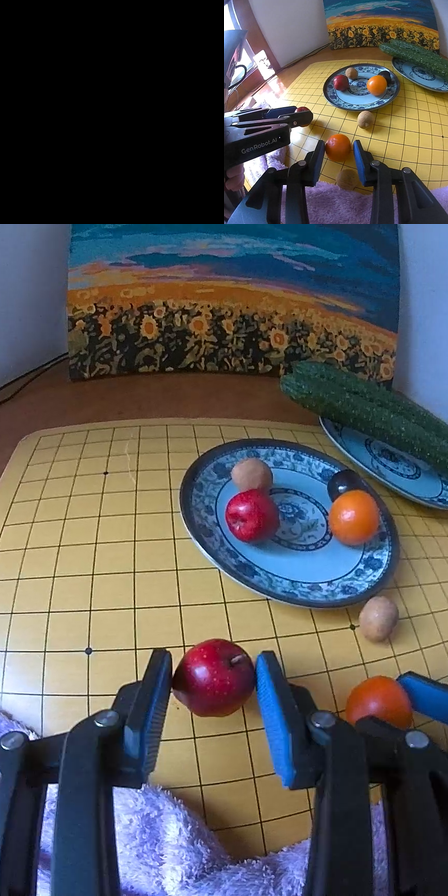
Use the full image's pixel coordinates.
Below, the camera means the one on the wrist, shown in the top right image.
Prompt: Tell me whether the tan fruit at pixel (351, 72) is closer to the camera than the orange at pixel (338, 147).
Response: no

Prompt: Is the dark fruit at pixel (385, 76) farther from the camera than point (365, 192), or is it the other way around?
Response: dark fruit at pixel (385, 76)

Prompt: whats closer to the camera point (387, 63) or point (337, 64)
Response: point (387, 63)

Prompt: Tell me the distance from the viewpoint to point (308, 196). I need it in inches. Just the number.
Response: 3.4

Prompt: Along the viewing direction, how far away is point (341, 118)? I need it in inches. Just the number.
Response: 6.6

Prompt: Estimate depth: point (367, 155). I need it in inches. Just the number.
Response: 3.4

